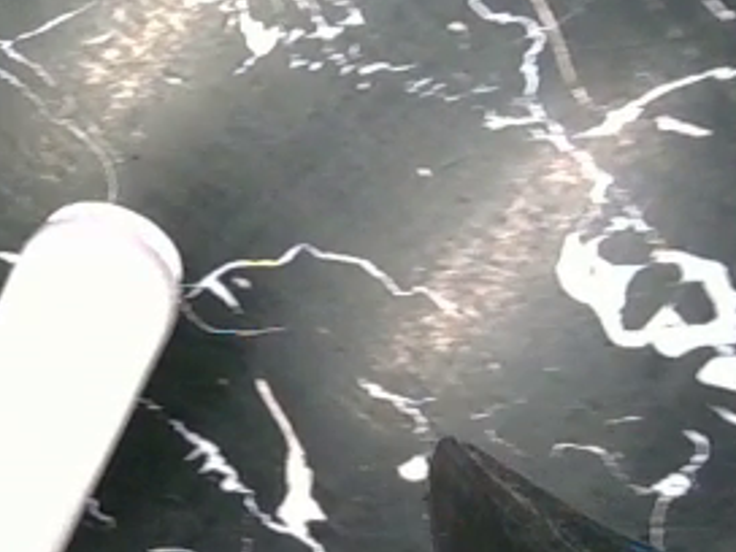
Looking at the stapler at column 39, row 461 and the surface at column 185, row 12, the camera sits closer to the stapler at column 39, row 461.
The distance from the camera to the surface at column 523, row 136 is 230 mm.
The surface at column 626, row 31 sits 231 mm from the camera.
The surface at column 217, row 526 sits 227 mm from the camera.
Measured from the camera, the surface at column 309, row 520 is 231 mm away.
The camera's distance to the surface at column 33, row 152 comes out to 211 mm.
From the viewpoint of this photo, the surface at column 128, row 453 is 222 mm away.
